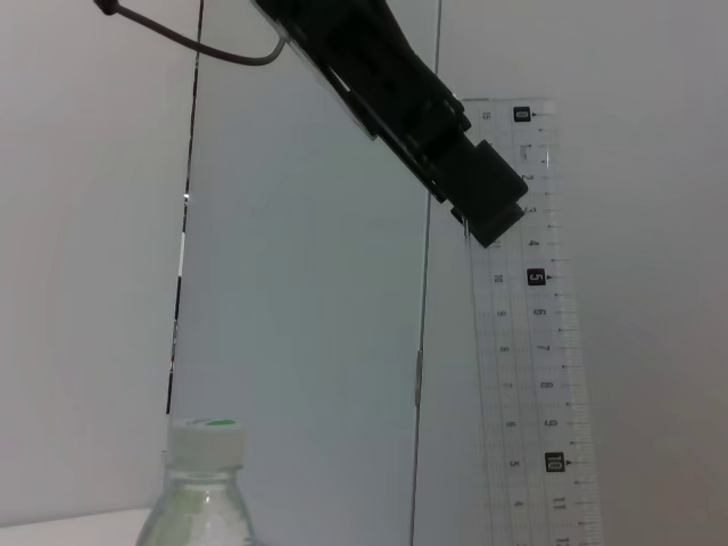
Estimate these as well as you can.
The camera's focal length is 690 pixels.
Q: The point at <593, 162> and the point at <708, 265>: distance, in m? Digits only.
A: 0.111
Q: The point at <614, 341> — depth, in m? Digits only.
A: 0.486
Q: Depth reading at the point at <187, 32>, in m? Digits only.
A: 0.889
